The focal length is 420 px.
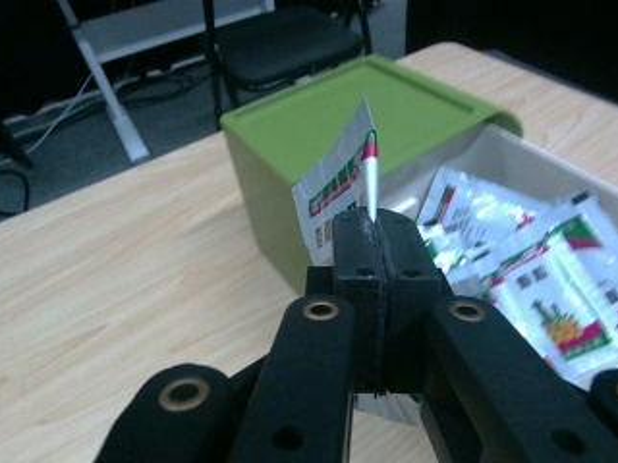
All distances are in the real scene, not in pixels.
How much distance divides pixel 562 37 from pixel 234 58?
0.760m

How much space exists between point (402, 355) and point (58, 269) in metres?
0.384

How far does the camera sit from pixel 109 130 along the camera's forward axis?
67.39 inches

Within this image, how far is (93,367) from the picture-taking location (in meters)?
0.308

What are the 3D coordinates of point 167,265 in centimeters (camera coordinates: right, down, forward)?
(-12.3, 2.9, 36.9)

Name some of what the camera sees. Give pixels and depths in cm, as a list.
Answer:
- loose packets (559, 280): 21.9 cm
- green box (306, 122): 27.3 cm

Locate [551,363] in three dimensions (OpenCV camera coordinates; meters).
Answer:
(0.131, 0.072, 0.219)

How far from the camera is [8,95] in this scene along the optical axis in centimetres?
175.8

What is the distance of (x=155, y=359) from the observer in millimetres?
306

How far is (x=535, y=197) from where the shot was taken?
0.252 meters

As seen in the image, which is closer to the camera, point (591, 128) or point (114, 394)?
point (114, 394)

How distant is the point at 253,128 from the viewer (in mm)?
275

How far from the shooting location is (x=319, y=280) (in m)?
0.094

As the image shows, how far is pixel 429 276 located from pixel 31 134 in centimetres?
207.9

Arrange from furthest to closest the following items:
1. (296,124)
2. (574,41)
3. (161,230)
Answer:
(574,41)
(161,230)
(296,124)

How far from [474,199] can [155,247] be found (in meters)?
0.276

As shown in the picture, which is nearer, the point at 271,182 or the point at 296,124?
the point at 271,182

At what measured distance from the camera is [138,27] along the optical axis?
1.571m
